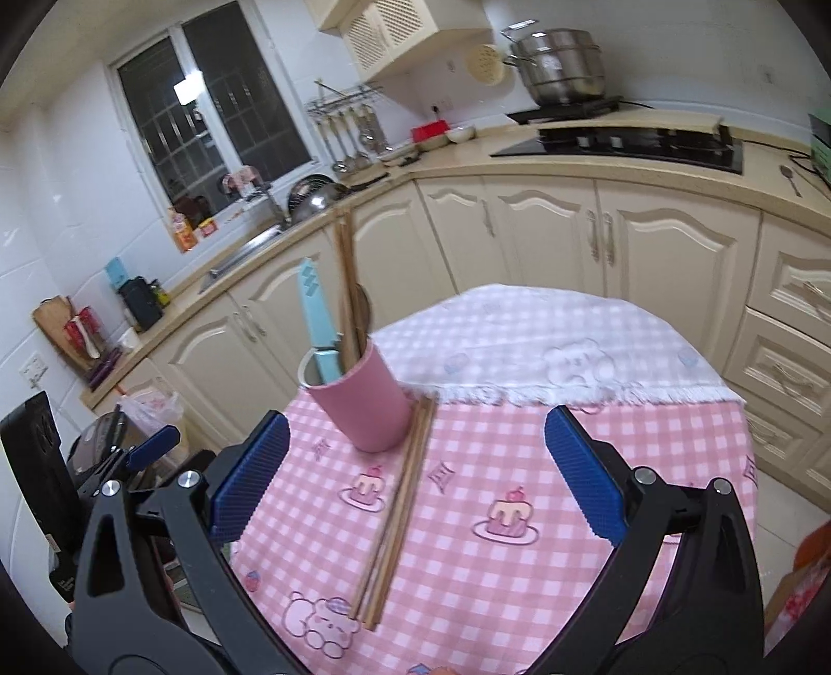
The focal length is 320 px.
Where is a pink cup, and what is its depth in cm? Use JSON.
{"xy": [363, 402], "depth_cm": 28.8}
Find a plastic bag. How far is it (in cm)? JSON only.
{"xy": [151, 408], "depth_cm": 85.5}
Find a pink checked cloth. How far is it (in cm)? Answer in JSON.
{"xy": [519, 467], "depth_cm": 25.6}
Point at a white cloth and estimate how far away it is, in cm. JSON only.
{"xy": [546, 342], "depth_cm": 35.9}
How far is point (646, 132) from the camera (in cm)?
59.1
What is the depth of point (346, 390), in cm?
27.4
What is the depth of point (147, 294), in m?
1.024
